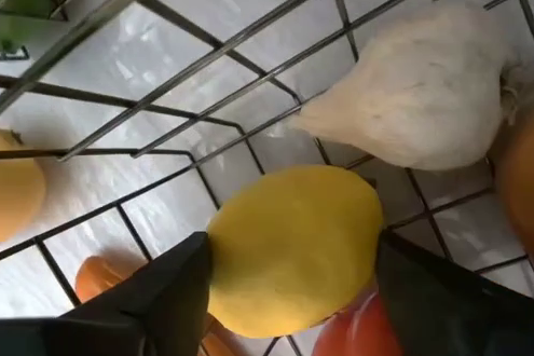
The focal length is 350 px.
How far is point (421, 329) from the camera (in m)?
0.079
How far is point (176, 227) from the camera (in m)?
0.149
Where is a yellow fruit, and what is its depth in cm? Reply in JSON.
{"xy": [289, 260], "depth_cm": 9.8}
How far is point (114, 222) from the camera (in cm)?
15.4
